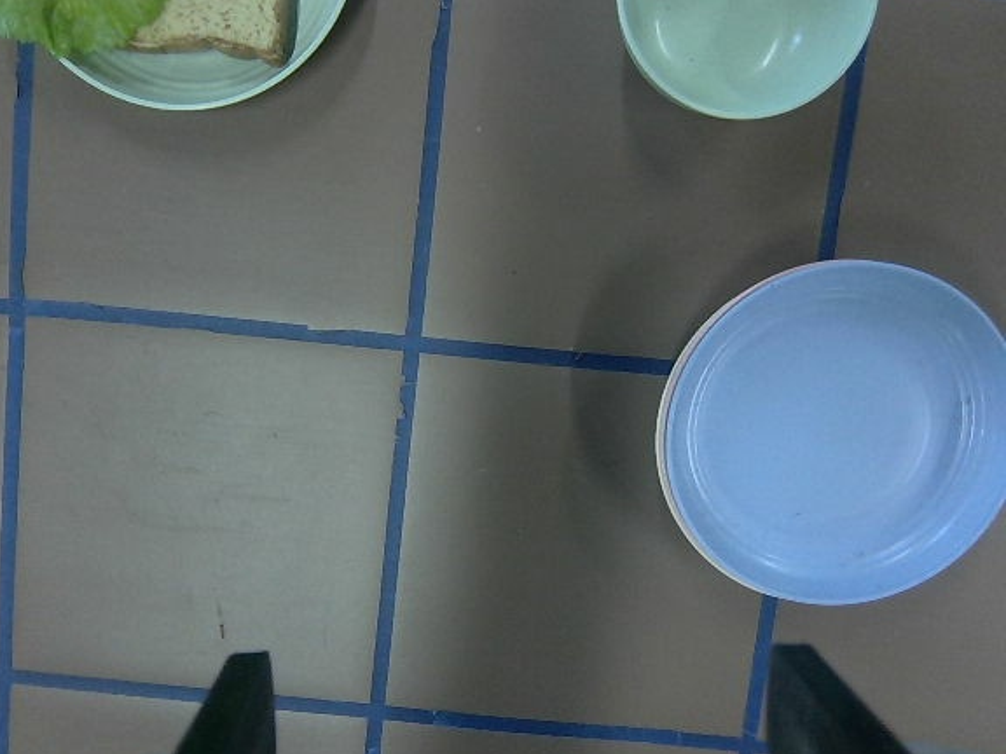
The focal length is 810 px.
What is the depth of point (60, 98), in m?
0.479
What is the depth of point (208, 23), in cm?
44.3
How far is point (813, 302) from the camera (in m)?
0.477
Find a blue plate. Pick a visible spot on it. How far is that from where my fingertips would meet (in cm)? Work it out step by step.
Where the fingertips would meet: at (514, 666), depth ≈ 16.0 cm
Blue plate: at (833, 418), depth ≈ 49.6 cm
Forward = object depth - fingertip depth = 49.6 - 16.0 = 33.6 cm
Right of the fingertips ≈ 22.1 cm
Down from the fingertips ≈ -3.0 cm
Total distance = sqrt(forward^2 + right^2 + down^2) = sqrt(33.6^2 + 22.1^2 + (-3.0)^2) = 40.3 cm
